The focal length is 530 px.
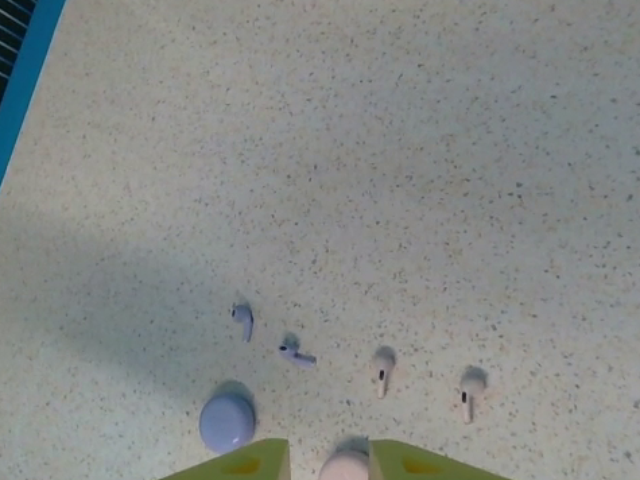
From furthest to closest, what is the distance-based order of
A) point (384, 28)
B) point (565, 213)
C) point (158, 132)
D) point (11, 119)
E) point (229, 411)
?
point (11, 119) > point (158, 132) > point (384, 28) > point (229, 411) > point (565, 213)

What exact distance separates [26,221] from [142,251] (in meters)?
0.196

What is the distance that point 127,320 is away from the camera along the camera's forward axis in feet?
1.704

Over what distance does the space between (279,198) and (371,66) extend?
139 mm

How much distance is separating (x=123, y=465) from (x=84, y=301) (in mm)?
175

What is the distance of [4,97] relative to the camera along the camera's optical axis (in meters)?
0.717

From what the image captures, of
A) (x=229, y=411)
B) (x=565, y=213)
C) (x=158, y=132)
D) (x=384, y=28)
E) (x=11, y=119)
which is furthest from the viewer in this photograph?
(x=11, y=119)

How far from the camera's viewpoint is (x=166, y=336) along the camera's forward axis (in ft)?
1.620

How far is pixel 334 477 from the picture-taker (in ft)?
1.225

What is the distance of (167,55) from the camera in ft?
1.905

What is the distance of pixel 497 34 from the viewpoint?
0.422m

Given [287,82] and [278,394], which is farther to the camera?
[287,82]

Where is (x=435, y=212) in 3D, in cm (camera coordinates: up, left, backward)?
(2.1, -8.9, -40.9)

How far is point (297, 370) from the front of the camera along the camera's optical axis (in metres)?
0.428

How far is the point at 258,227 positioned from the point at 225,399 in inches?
6.01

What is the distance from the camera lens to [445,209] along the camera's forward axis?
406 mm

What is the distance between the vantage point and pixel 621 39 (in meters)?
0.380

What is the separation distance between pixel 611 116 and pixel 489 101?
0.281 feet

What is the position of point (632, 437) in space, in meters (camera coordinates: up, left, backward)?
(-0.123, -0.195, -0.319)

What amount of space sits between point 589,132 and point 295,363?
0.919 ft

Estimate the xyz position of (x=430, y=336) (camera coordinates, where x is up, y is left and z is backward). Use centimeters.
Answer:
(-7.2, -8.2, -38.8)

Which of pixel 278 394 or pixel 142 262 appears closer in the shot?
pixel 278 394

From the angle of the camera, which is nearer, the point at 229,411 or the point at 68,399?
the point at 229,411
